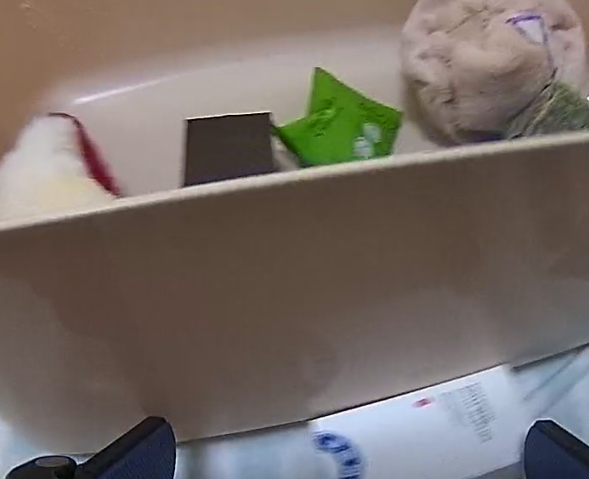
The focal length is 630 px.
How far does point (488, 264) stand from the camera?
123 millimetres

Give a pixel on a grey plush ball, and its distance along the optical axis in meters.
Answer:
(485, 51), 0.216 meters

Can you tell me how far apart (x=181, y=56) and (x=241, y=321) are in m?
0.193

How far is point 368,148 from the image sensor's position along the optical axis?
0.793 feet

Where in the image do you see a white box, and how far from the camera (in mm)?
(420,450), 161 mm

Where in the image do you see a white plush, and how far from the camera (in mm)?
(46, 173), 187 mm

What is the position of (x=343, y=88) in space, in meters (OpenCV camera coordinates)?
(0.020, -0.063, 0.261)

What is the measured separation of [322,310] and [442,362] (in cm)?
5.5

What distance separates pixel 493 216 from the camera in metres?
0.108

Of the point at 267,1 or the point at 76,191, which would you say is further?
the point at 267,1

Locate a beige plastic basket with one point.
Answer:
(266, 305)

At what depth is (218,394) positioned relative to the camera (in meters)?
0.147

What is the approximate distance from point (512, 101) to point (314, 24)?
4.30 inches

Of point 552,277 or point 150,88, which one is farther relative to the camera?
point 150,88

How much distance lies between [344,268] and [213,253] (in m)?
0.025

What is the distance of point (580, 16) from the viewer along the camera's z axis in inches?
10.85

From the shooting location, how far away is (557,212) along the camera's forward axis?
113 millimetres

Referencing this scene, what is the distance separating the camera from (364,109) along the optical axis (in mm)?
257

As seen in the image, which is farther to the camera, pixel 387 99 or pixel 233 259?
pixel 387 99

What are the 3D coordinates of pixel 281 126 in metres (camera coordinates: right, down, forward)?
(-0.005, -0.044, 0.244)

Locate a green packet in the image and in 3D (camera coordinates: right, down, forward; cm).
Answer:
(341,120), at (1.8, -4.7, 24.6)

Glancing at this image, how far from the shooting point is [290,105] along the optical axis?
270mm

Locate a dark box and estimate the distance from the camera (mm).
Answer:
[228,145], 218 mm
